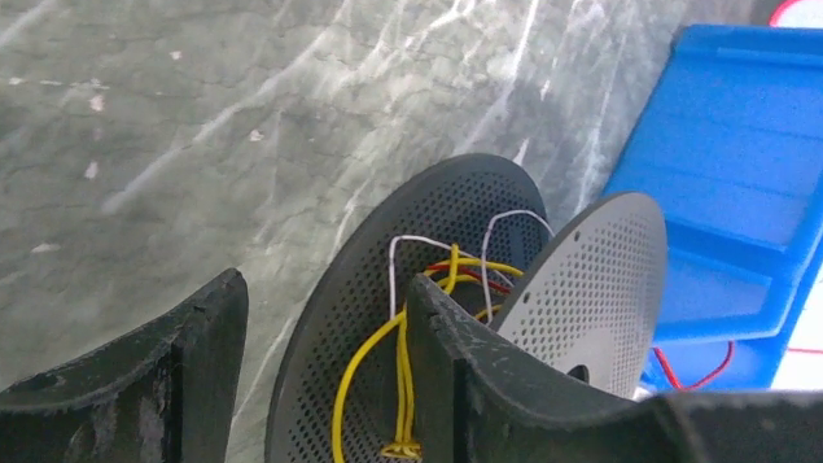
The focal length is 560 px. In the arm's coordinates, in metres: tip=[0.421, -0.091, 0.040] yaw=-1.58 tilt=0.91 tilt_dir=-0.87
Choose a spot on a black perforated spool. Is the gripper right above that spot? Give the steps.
Black perforated spool: pixel (441, 208)
Where the gripper would land: (252, 244)
Gap right in the image ≈ 0.090 m
Gap up in the image ≈ -0.008 m (measured parallel to the ground, though from here the point appears above the landing spot)
Image right, in the arm's axes = (cos(yaw), sin(yaw)) = (cos(-1.58), sin(-1.58)) = (-0.009, -1.000)
Image up, in the arm's axes = (-sin(yaw), cos(yaw)) = (1.000, -0.009)
Move = gap right × image right + gap up × image up = 0.090 × (-0.009, -1.000) + (-0.008) × (1.000, -0.009) = (-0.009, -0.090) m
Target = tip + move = (0.421, -0.091) + (-0.009, -0.090) = (0.412, -0.181) m
Distance to move = √((-0.009)² + (-0.090)²) = 0.090 m
Lined up (within 0.02 m)? 0.090 ≥ 0.02, so no
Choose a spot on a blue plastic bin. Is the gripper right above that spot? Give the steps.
Blue plastic bin: pixel (749, 140)
Where the gripper would land: (252, 244)
Gap right in the image ≈ 0.292 m
Gap up in the image ≈ 0.002 m
Image right, in the arm's axes = (cos(yaw), sin(yaw)) = (cos(-1.58), sin(-1.58)) = (-0.009, -1.000)
Image up, in the arm's axes = (-sin(yaw), cos(yaw)) = (1.000, -0.009)
Move = gap right × image right + gap up × image up = 0.292 × (-0.009, -1.000) + 0.002 × (1.000, -0.009) = (-0.001, -0.292) m
Target = tip + move = (0.421, -0.091) + (-0.001, -0.292) = (0.420, -0.383) m
Distance to move = √((-0.001)² + (-0.292)²) = 0.292 m
Lined up (within 0.02 m)? 0.292 ≥ 0.02, so no
